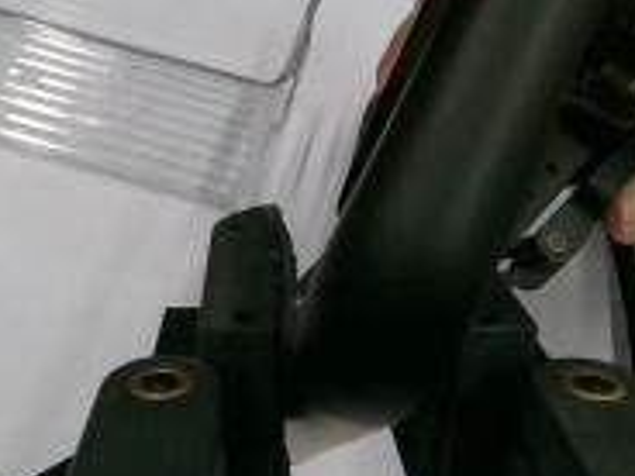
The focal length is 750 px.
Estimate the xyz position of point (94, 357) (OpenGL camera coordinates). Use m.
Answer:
(-0.084, -0.045, -0.278)

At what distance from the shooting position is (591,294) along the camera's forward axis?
13.77 inches

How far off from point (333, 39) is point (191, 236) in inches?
6.73

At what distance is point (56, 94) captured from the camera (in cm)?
36.4

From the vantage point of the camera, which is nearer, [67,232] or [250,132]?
[67,232]

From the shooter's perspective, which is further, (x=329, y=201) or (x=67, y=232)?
(x=329, y=201)

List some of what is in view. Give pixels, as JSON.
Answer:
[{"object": "clear tray", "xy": [18, 29]}]

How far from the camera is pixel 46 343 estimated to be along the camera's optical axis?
0.279 metres

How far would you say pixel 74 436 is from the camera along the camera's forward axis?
257 millimetres

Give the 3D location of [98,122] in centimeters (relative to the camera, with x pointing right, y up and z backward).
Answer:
(-10.5, 5.5, -35.7)

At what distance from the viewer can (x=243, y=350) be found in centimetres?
8.3

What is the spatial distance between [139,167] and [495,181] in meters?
0.292

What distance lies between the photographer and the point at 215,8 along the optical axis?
431 mm

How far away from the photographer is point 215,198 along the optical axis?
0.340m

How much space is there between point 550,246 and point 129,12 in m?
0.309

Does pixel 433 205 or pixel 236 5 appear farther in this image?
pixel 236 5

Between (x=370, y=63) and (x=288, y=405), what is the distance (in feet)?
1.197

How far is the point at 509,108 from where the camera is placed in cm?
7.0
